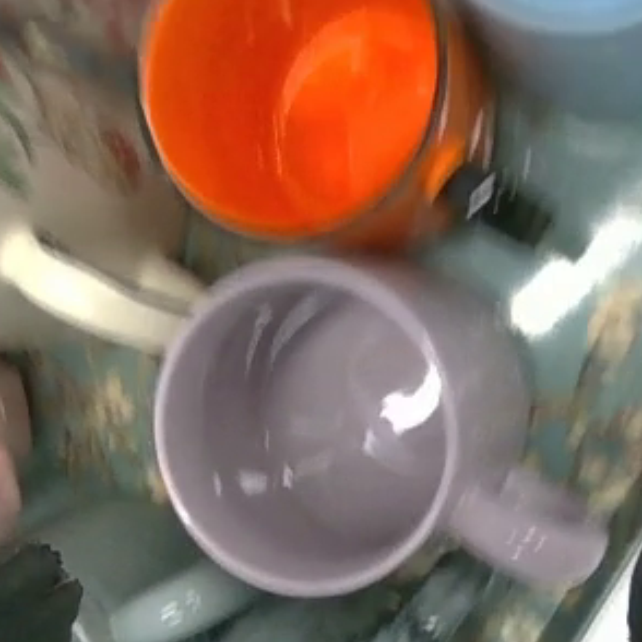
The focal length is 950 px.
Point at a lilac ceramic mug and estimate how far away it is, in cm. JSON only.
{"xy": [343, 402], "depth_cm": 34.4}
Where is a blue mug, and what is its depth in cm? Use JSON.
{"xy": [634, 9], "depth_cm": 22.0}
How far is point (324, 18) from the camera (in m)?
0.296
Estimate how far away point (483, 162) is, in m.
0.268
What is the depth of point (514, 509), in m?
0.256
